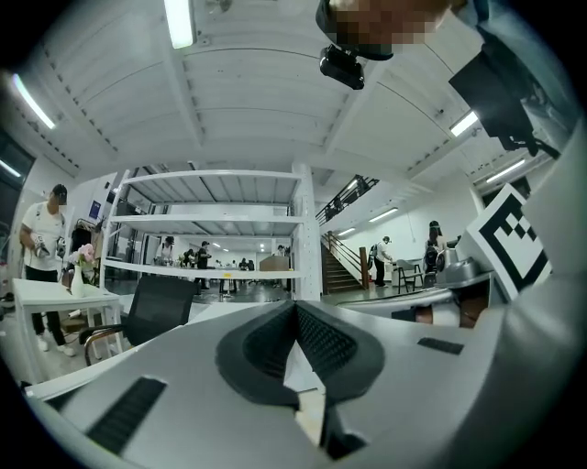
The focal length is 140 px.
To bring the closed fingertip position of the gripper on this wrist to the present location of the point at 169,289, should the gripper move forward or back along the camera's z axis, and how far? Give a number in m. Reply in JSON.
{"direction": "forward", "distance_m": 0.516}

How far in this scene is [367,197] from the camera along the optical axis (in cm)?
358.7

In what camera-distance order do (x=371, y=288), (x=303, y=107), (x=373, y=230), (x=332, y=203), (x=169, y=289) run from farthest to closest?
(x=332, y=203) → (x=373, y=230) → (x=371, y=288) → (x=303, y=107) → (x=169, y=289)

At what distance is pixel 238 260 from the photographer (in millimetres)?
4461

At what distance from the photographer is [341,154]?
79.86 inches

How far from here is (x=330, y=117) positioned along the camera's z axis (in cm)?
146.6

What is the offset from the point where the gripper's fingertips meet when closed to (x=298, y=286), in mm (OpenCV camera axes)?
(42, 478, 1252)

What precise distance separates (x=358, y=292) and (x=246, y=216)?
10.804 ft

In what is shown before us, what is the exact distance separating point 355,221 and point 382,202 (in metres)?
1.326

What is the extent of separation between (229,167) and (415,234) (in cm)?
524.9

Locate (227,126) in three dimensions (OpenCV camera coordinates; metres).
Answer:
(-0.909, -1.497, 1.519)

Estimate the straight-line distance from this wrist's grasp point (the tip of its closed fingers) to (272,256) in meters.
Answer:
0.910

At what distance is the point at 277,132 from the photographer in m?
1.702

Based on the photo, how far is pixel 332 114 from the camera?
1.424m

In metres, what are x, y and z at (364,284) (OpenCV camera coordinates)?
(2.011, 1.420, 3.544)

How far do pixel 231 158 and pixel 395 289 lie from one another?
438.5cm

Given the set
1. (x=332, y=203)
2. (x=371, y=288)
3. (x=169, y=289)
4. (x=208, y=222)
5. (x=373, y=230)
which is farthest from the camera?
(x=332, y=203)

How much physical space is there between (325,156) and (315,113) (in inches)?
26.38

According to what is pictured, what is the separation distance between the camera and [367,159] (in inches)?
84.38

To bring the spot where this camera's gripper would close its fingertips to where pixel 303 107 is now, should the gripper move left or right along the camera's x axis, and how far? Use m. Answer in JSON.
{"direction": "right", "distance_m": 0.109}

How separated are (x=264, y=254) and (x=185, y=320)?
4.229 metres

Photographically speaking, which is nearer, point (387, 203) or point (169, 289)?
point (169, 289)

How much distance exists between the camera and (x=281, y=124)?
1.573m

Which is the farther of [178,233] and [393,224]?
[393,224]

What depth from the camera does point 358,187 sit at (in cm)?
432.4

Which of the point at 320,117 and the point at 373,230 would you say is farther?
the point at 373,230

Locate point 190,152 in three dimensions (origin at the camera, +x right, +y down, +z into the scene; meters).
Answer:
(-1.541, -1.229, 1.597)
